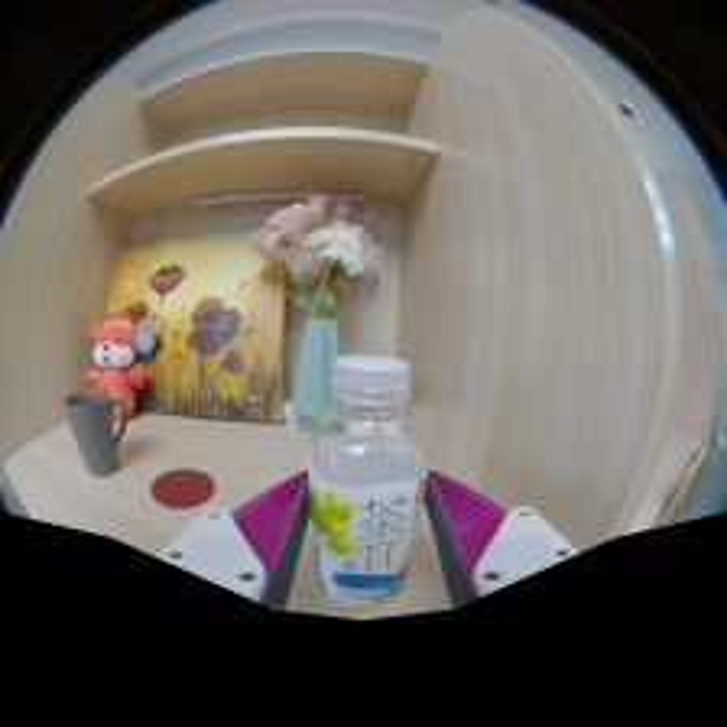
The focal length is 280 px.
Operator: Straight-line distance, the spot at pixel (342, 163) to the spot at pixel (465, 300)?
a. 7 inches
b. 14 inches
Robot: b
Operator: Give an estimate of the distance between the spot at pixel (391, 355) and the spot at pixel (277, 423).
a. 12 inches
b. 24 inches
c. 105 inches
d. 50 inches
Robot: a
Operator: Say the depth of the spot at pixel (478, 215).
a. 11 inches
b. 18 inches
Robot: a
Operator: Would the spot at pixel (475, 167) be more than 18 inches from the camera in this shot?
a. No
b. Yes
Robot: a
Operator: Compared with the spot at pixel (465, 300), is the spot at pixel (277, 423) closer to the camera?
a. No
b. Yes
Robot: a
